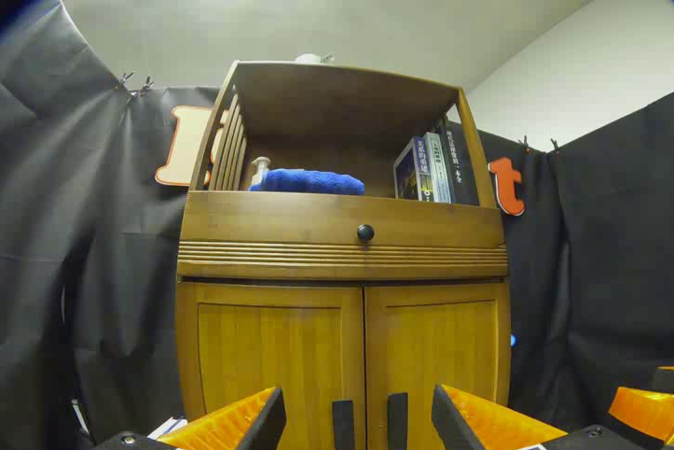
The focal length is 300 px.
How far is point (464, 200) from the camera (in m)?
0.606
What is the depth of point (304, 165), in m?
0.815
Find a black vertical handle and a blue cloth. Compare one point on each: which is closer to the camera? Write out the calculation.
Black vertical handle: pixel (396, 401), depth ≈ 38.8 cm
Blue cloth: pixel (284, 179), depth ≈ 46.3 cm
Comparison: 38.8 < 46.3
Answer: black vertical handle
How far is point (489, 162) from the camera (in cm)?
103.8
